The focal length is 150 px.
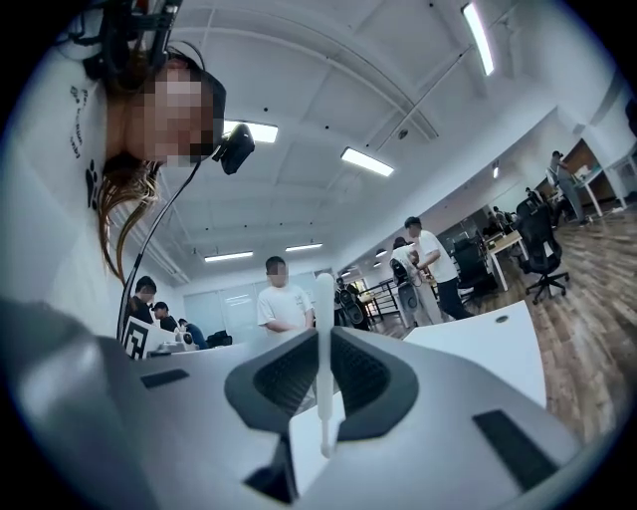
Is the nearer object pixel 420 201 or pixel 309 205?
pixel 420 201

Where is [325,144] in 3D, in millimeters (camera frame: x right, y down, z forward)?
(51, -2137, 2597)

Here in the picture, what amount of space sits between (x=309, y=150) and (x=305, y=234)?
3201mm

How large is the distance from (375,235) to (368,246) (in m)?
0.476

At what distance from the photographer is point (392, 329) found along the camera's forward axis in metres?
3.007

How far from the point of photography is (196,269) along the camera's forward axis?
3874 mm

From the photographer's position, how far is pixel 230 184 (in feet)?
8.845

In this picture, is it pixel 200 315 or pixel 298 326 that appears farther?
pixel 200 315

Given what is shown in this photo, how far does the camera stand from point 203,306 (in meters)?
3.575

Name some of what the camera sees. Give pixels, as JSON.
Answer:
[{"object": "toothbrush", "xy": [323, 339]}]

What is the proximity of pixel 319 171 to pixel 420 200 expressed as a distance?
102.41 inches

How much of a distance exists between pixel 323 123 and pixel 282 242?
13.679 ft

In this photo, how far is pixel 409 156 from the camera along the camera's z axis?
321.9 centimetres

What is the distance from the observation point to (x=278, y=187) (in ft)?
10.808

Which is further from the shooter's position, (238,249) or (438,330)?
(238,249)

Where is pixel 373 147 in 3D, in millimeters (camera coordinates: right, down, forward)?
(1139, -2378, 2901)

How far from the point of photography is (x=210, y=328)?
3409mm

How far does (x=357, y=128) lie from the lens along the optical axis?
2376mm
